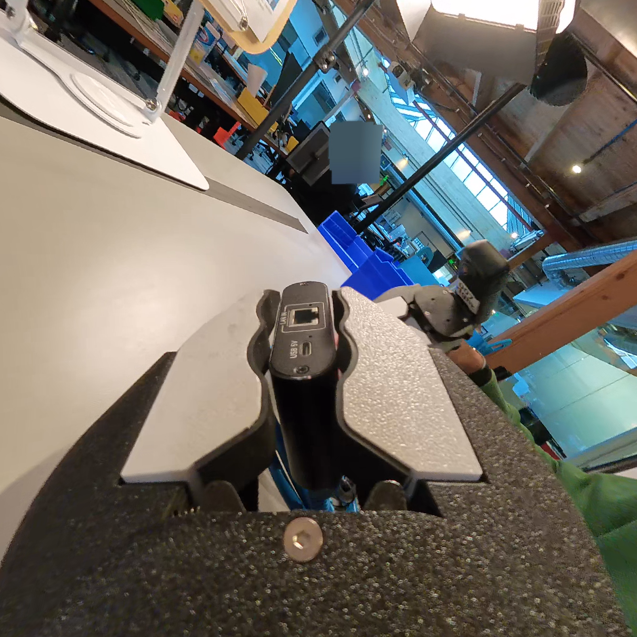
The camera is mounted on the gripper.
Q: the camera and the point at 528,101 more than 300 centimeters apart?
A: Yes
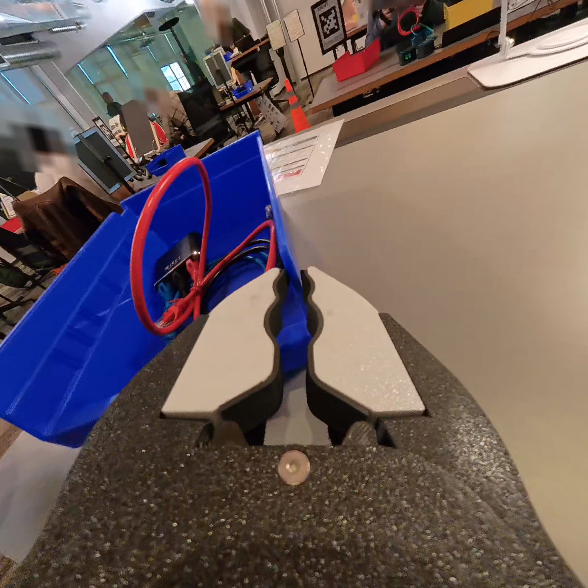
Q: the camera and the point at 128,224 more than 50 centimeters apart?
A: No
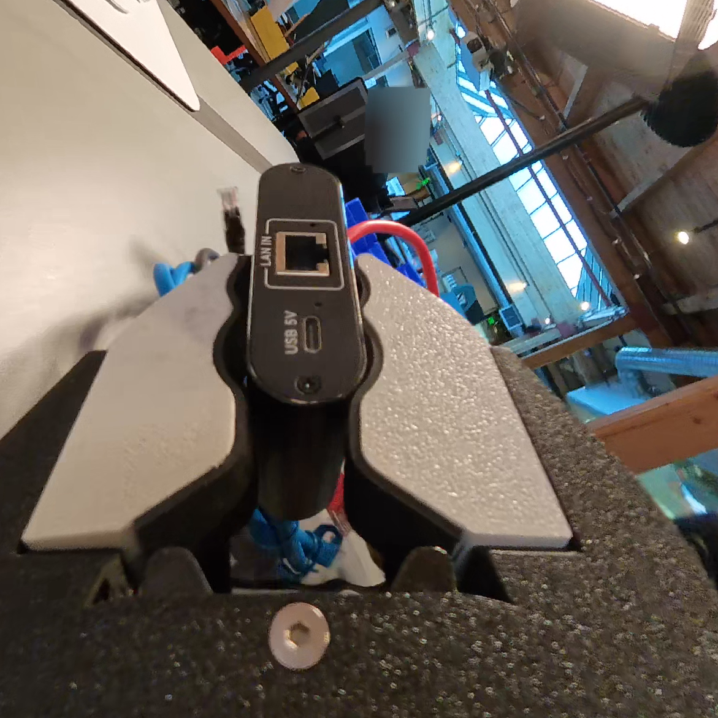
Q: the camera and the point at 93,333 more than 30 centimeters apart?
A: No
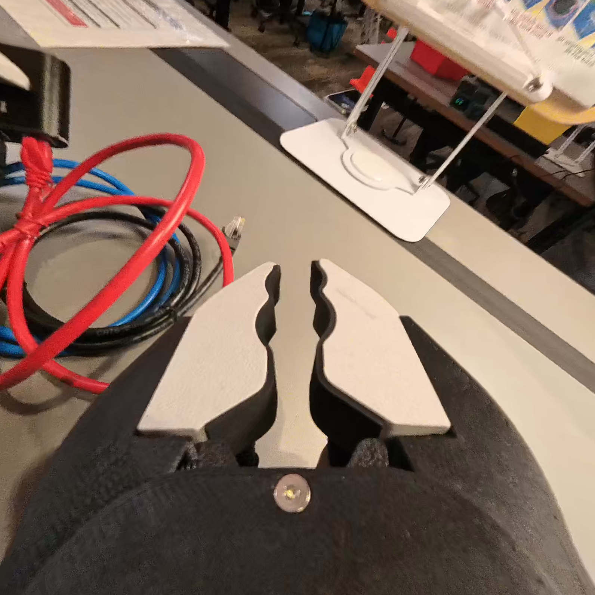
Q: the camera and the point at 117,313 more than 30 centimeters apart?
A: No
